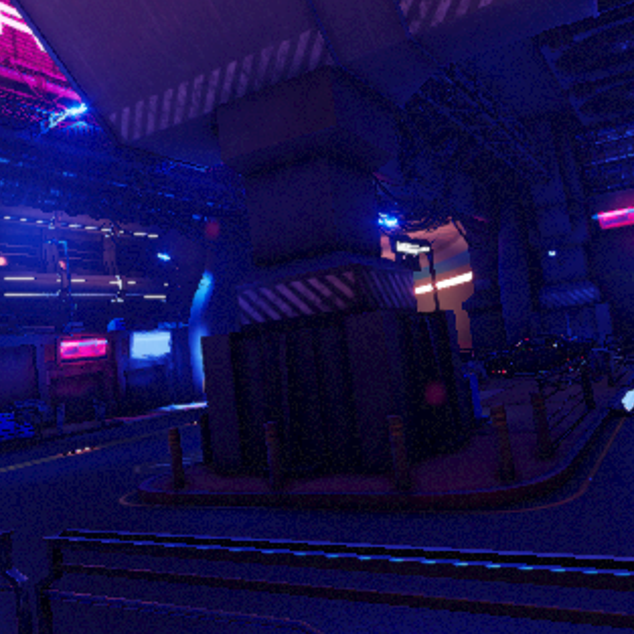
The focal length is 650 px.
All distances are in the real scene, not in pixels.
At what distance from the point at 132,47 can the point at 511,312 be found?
2769 centimetres

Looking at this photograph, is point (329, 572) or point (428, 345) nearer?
point (329, 572)

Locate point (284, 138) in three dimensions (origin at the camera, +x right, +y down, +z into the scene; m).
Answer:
(-0.64, -3.50, 12.56)

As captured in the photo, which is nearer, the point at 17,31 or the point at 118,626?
the point at 118,626

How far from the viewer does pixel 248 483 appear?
1143 centimetres

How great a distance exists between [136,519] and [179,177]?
1039 inches

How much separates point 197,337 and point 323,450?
31.1 meters

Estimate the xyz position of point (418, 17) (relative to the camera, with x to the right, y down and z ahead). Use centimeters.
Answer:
(173, -516, 1101)

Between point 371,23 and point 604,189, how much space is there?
2956 centimetres

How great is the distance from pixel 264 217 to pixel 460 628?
9488mm

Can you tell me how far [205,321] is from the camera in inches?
1658

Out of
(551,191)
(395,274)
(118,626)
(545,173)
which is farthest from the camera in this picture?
(551,191)

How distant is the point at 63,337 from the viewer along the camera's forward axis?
34.2 meters

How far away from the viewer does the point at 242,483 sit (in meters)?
11.5

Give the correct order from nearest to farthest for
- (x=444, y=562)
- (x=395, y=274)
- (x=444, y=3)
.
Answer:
(x=444, y=562) → (x=444, y=3) → (x=395, y=274)

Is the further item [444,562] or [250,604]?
[250,604]

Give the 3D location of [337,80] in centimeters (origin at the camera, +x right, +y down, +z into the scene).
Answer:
(38, -456, 1230)

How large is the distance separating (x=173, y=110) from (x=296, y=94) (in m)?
3.01

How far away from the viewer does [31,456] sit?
21328 mm

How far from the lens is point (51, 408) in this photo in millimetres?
31916

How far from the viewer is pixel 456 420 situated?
13909mm

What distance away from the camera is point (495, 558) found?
8.64ft

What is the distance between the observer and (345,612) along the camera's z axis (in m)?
5.89
